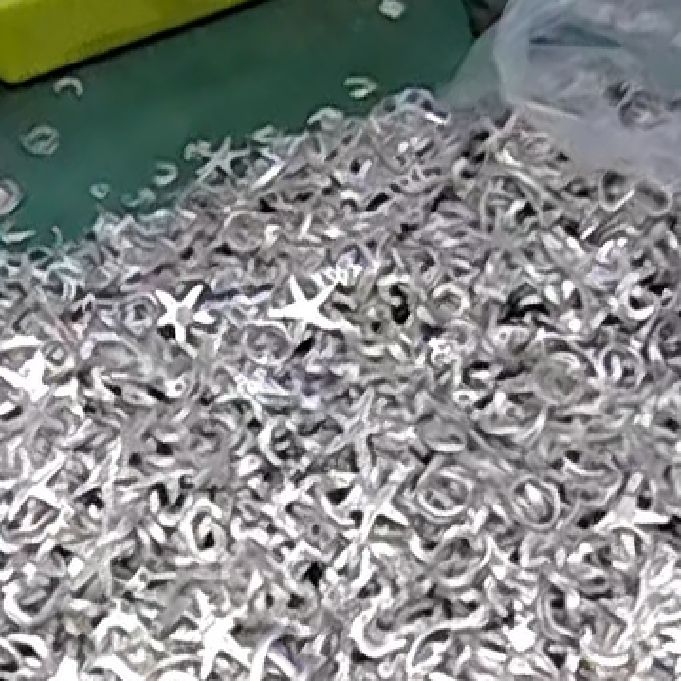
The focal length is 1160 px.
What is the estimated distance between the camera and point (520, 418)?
1.466 ft

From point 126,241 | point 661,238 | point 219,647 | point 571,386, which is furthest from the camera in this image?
point 126,241

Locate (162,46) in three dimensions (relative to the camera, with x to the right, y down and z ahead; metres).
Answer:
(-0.113, -0.186, 0.728)

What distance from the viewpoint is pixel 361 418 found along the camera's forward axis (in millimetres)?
451

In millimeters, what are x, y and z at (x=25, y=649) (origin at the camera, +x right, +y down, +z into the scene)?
(-108, 106, 404)

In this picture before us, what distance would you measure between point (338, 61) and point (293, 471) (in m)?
0.346

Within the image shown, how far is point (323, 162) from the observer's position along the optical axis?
0.558 m

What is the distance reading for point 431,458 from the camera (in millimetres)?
440

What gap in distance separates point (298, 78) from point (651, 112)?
0.215 m

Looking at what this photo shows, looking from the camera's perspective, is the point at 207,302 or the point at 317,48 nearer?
the point at 207,302

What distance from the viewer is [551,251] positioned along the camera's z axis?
0.493m

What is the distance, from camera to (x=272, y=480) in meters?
0.447

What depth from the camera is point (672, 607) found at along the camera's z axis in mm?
406

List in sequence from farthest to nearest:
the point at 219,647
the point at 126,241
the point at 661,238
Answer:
1. the point at 126,241
2. the point at 661,238
3. the point at 219,647

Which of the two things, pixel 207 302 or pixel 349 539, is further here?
pixel 207 302

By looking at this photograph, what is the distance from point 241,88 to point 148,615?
37.9 cm

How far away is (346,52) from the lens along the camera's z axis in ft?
2.363

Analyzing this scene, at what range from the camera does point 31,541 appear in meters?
0.424

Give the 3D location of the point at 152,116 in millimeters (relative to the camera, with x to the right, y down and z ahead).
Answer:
(-110, -131, 676)

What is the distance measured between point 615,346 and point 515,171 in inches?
3.74

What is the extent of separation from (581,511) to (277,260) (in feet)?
0.579

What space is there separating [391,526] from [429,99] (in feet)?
0.989

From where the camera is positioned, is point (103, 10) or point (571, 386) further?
point (103, 10)
